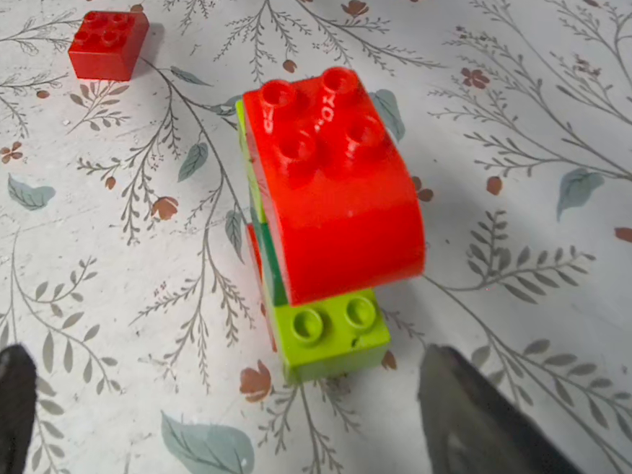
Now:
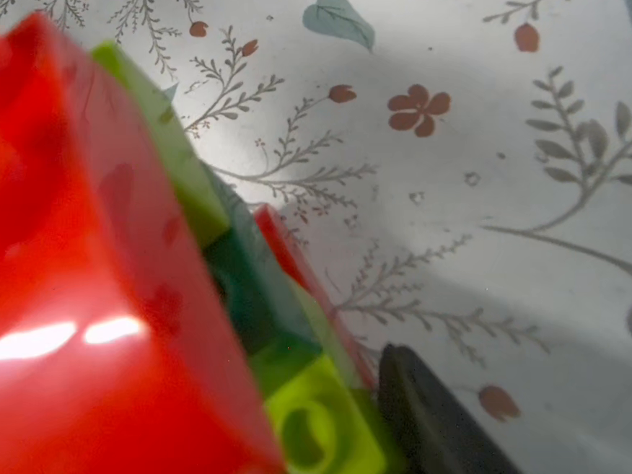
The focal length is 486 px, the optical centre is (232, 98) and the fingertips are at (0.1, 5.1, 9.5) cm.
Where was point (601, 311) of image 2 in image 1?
[464, 342]
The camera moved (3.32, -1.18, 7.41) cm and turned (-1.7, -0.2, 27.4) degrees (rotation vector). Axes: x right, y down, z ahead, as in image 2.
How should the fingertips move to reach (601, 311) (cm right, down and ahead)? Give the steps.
Match in image 1: (464, 342)
Lens distortion: small, but non-square pixels can throw off triangulation
Depth ~ 10.0 cm
Right of the camera ~ 7.6 cm
Down from the camera ~ 4.1 cm
From the fingertips = (right, down, depth) - fingertips = (7.6, 4.1, 10.0) - (0.1, 5.1, 9.5) = (7.5, -1.0, 0.5) cm
Is that point where the fingertips would close? no
